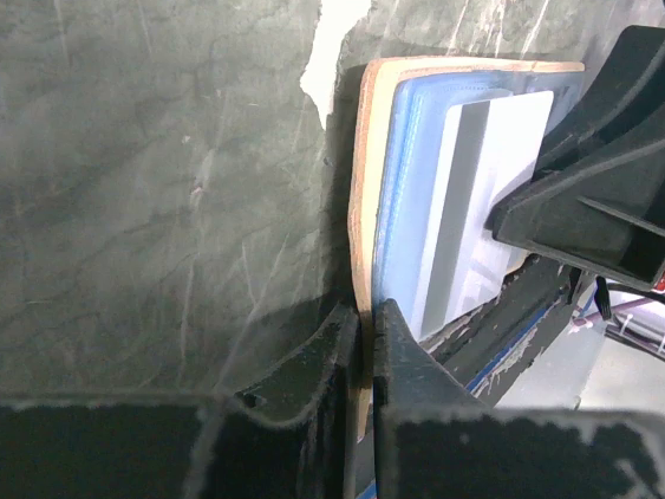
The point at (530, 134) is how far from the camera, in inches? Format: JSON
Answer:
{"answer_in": 7.0}
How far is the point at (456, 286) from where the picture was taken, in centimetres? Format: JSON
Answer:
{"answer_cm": 18.1}
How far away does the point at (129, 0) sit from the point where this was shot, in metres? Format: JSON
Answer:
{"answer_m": 0.078}
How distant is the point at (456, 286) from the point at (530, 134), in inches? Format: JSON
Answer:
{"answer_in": 2.4}
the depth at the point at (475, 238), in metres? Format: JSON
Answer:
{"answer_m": 0.177}
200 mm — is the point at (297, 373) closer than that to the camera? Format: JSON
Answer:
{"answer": true}
